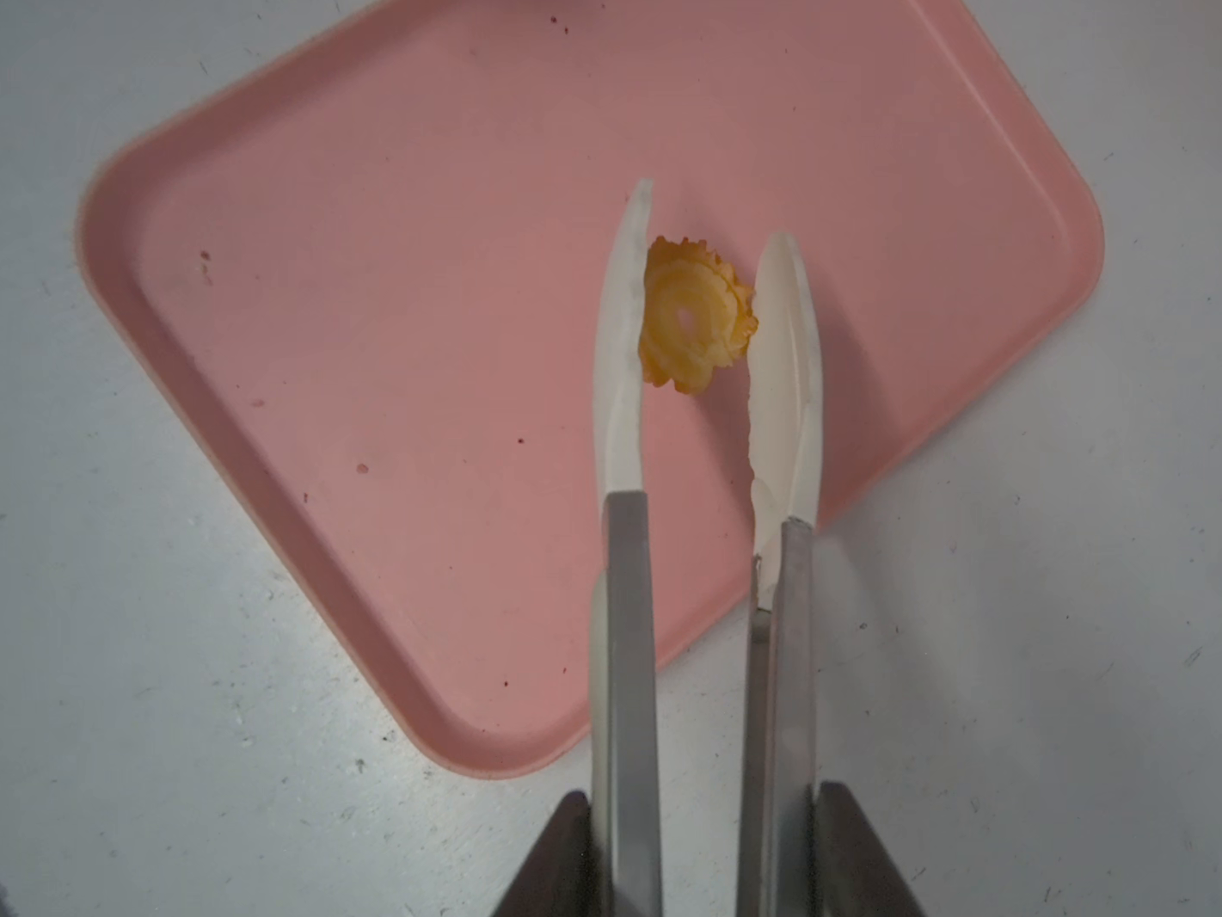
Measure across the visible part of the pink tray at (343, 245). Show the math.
Real size: about 32.5 cm
Edge pixels: (253, 516), (964, 7)
Size in pixels = sqrt((964 - 253)^2 + (516 - 7)^2) = 874 px
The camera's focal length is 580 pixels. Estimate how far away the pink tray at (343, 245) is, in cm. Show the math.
Depth = focal length * real size / size in pixels = 580 * 32.5 / 874 = 21.6 cm
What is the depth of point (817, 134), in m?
0.23
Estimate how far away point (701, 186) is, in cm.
22.1
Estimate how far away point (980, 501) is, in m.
0.23
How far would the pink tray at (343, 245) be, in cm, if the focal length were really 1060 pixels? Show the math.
Depth = focal length * real size / size in pixels = 1060 * 32.5 / 874 = 39.4 cm
